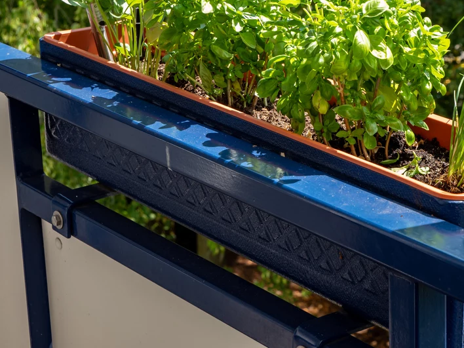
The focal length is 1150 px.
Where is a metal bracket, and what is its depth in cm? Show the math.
Location: (72, 203)
Edge pixels: (51, 223), (102, 184)
Size in the image = √((102 - 51)² + (223 - 184)²) = 64 px
True size ≈ 9.7 cm
Distance from the camera = focal length × true size / size in the image = 1150 × 9.7 / 64 = 174.3 cm
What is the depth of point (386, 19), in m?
1.464
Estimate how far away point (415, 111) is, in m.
1.544
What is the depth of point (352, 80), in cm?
149.9
